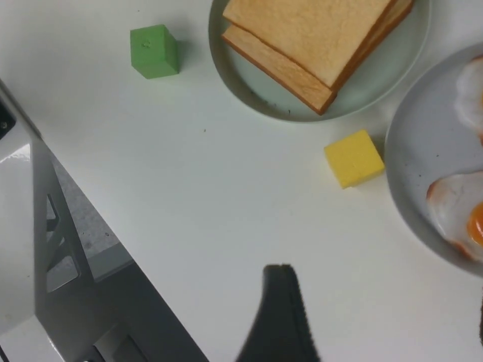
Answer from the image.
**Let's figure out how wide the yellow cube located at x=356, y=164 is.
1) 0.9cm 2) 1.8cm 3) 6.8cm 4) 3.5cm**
4

